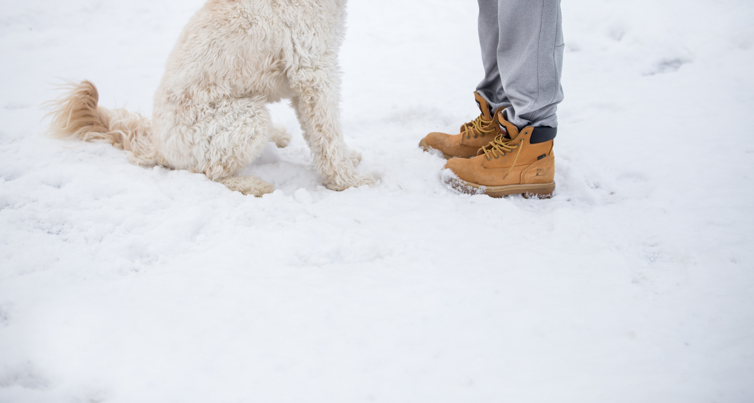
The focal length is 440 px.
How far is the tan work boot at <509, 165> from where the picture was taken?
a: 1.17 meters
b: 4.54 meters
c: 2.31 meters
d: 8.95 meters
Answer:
a: 1.17 meters
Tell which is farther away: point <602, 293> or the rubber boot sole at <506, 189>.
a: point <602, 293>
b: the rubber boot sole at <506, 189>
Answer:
b: the rubber boot sole at <506, 189>
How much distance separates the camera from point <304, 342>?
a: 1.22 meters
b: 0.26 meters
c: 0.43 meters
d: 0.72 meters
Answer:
d: 0.72 meters
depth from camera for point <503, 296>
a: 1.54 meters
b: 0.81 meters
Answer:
b: 0.81 meters
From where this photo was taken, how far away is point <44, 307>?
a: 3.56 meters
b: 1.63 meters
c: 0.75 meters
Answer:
c: 0.75 meters
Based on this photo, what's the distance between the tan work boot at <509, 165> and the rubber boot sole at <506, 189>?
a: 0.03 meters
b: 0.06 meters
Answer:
b: 0.06 meters
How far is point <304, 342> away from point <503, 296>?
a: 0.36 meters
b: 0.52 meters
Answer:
a: 0.36 meters
